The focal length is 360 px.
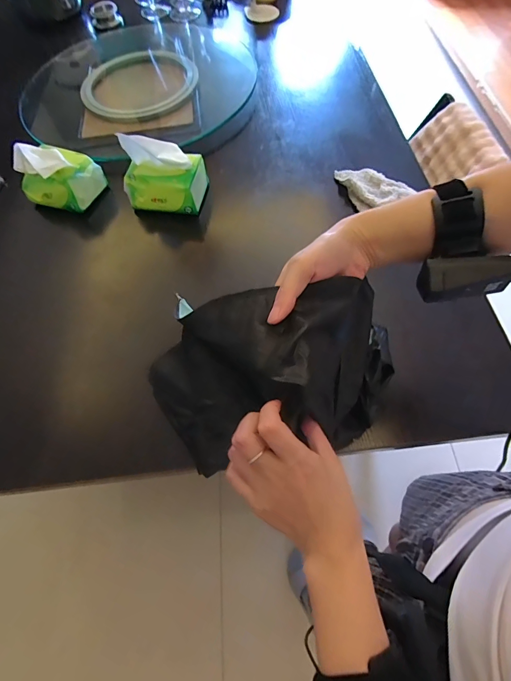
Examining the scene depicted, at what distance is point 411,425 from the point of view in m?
0.498

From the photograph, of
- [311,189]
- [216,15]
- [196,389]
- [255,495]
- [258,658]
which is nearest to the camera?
[255,495]

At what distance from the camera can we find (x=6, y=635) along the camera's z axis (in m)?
1.130

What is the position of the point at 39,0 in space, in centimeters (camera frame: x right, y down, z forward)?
(-71.6, -113.1, 118.1)

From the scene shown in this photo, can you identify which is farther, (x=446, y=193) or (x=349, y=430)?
(x=349, y=430)

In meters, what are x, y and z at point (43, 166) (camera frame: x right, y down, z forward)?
(-0.398, -0.328, 0.669)

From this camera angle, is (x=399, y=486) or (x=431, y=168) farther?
(x=399, y=486)

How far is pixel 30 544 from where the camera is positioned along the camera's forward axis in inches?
49.12

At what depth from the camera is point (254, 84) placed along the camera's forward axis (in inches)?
36.97

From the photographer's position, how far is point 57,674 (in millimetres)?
1104

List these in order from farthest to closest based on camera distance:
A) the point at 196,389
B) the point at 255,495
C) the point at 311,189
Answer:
the point at 311,189 → the point at 196,389 → the point at 255,495

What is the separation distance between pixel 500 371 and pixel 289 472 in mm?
420

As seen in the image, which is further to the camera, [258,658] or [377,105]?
[258,658]

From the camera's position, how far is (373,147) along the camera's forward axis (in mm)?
781

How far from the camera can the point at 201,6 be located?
3.909 feet

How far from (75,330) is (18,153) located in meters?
0.399

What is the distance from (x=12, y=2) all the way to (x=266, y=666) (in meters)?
2.221

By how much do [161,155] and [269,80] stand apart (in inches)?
19.56

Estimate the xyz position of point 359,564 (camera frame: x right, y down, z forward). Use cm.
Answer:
(7.7, 16.5, 26.3)

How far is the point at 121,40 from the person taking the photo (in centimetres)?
130.3

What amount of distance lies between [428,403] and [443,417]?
0.026m

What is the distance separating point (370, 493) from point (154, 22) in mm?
1730

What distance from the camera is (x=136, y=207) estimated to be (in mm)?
700
